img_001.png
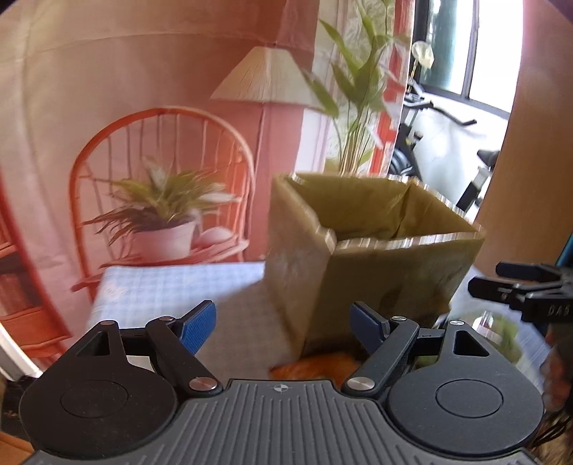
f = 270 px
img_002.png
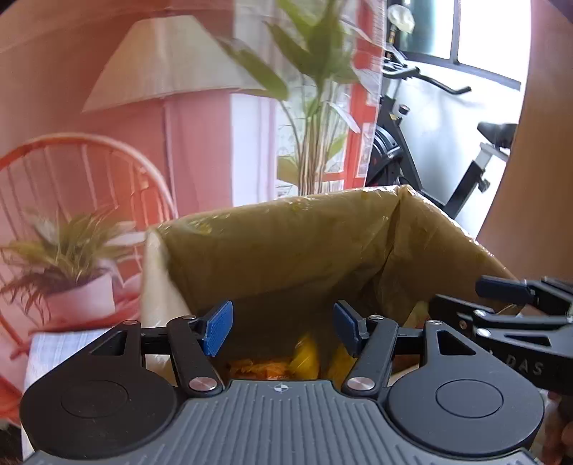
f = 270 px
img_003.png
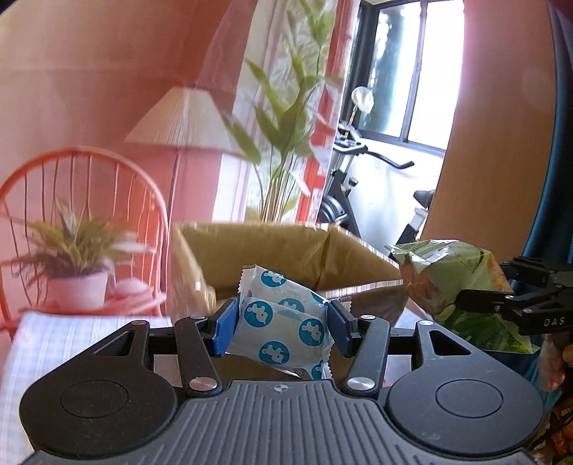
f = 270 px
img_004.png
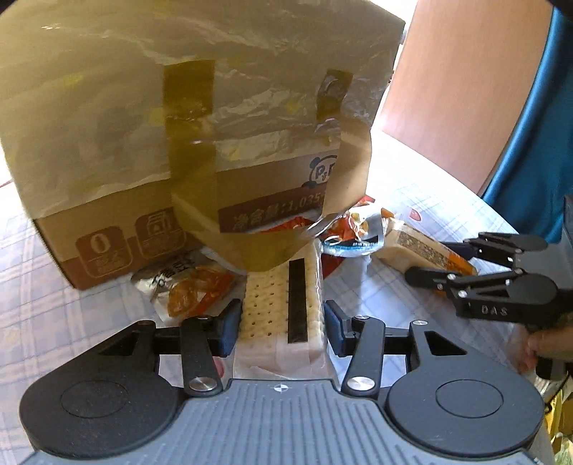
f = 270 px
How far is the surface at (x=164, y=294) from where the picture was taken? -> Roughly 163 millimeters from the viewpoint.
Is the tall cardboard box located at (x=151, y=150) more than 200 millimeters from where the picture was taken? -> no
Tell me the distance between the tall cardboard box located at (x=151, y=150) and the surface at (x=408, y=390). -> Best guess: 148 millimeters.
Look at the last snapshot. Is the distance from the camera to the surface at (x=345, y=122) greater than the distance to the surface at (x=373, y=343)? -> yes
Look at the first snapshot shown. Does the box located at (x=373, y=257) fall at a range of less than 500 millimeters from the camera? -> yes
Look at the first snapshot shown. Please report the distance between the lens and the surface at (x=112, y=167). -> The surface at (x=112, y=167) sits about 393 millimeters away.
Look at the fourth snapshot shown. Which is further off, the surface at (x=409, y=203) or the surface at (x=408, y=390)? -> My answer is the surface at (x=409, y=203).
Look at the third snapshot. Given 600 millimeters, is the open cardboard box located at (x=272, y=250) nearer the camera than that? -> yes
